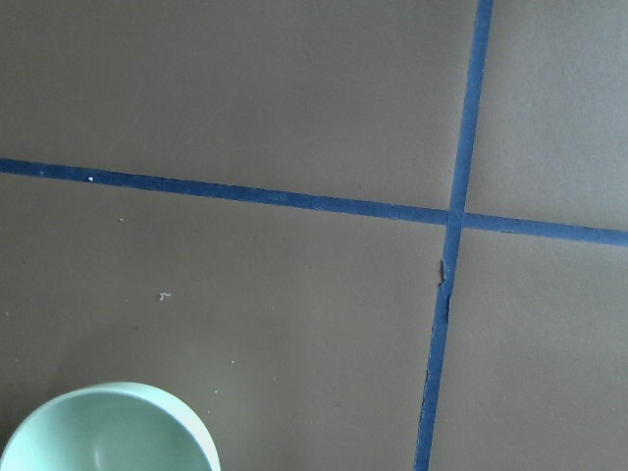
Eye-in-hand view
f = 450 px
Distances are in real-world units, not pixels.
<question>Tell me how far it is between the spot at pixel (x=26, y=251) and the spot at pixel (x=55, y=455).</question>
<answer>137 mm</answer>
<question>Between the spot at pixel (x=331, y=161) and the spot at pixel (x=270, y=444), how far is it?</question>
<answer>201 mm</answer>
<question>How far is the spot at pixel (x=26, y=251) from where the picture was taken?</question>
<answer>315 mm</answer>
